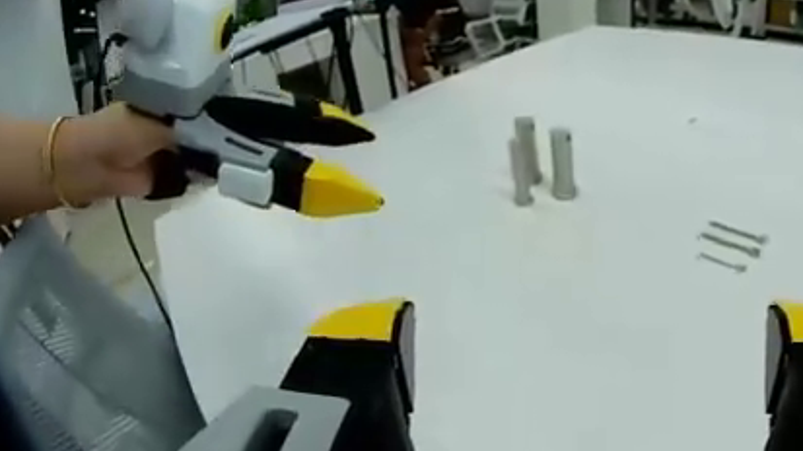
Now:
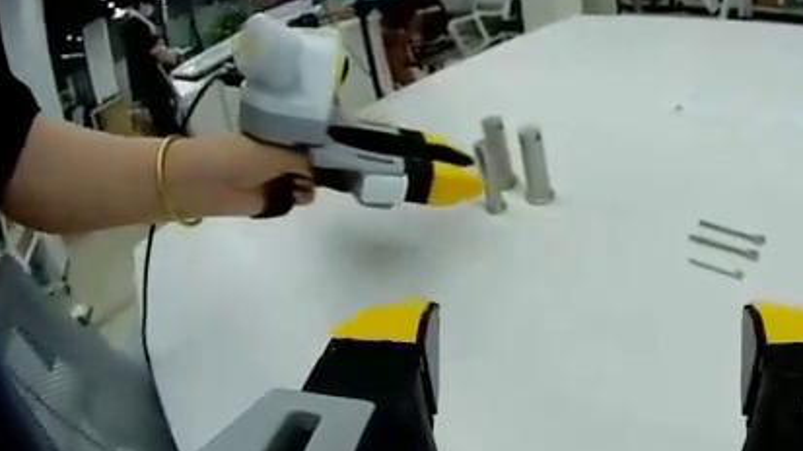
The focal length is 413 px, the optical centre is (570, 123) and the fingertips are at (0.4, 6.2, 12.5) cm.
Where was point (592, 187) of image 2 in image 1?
[611, 187]
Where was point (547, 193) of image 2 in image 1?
[571, 189]
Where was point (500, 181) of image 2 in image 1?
[528, 177]
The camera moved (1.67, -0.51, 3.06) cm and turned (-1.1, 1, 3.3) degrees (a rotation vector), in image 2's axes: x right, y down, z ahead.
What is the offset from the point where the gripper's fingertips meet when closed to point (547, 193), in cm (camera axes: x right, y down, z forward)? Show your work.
Same point in image 1: (571, 189)
Lens distortion: small
Corrected for the turn = (571, 189) rotated by (1.1, -1, -3.3) degrees = (567, 181)
Parallax in x = 567 - 547 = 20 px
Pixels from centre = 567 - 570 = -3 px
Depth = (focal length * move right - pixels from centre * move ahead) / parallax = (413 * 1.67 - (-3) * 3.06) / 20 = (689.71 - (-9.18)) / 20 = 698.89 / 20 = 34.9 cm
Right of the camera = (x - centre x) * depth / focal length = (547 - 570) * 34.9 / 413 = -1.9 cm
Down from the camera = (y - centre y) * depth / focal length = (193 - 123) * 34.9 / 413 = 5.9 cm
From the fingertips = (right, down, depth) - fingertips = (-1.9, 5.9, 34.9) - (0.4, 6.2, 12.5) = (-2.3, -0.3, 22.4) cm
Between the fingers? no
